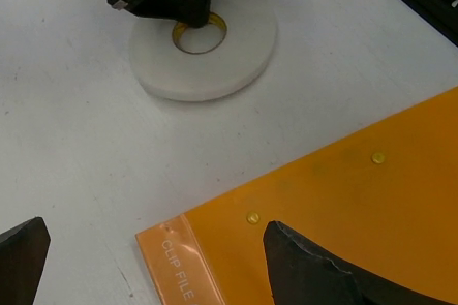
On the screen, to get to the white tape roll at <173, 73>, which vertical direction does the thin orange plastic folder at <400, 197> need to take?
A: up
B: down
A
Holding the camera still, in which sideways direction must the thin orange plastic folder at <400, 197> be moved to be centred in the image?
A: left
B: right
A
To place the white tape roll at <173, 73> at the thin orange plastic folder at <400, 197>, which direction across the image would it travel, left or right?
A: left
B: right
B
